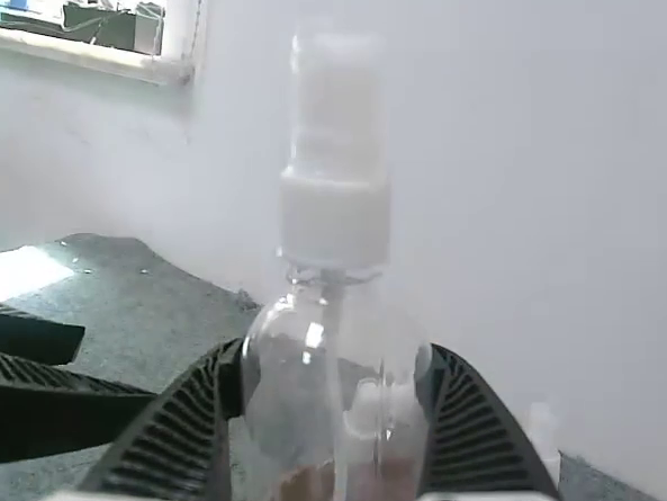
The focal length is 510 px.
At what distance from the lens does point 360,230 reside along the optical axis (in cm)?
10.3

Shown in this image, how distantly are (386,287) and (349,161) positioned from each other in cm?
45.1

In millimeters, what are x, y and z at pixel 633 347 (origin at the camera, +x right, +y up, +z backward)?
(253, -82, -425)

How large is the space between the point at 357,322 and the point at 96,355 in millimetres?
462

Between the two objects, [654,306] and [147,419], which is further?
[654,306]

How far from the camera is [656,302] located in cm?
41.0

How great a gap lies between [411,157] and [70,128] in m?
0.55

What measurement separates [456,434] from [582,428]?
1.438 ft

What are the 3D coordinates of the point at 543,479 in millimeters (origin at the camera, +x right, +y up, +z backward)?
(34, -37, -81)

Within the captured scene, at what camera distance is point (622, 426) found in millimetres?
440

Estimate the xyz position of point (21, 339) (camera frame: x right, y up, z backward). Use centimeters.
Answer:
(-10.8, -3.1, -17.9)

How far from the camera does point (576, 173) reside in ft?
1.41

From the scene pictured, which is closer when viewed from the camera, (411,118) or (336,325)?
(336,325)

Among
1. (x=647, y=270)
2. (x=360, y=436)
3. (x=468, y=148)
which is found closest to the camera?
(x=360, y=436)

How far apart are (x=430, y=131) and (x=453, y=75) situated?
5.4cm

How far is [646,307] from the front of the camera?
0.41 m

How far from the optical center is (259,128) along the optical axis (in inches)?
23.42

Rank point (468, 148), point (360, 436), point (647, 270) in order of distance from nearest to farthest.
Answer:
point (360, 436), point (647, 270), point (468, 148)

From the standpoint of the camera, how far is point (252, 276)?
640mm

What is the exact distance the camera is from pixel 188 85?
64.1 centimetres

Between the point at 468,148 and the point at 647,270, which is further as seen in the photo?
the point at 468,148

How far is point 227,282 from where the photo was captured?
0.67 m

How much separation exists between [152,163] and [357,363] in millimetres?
657
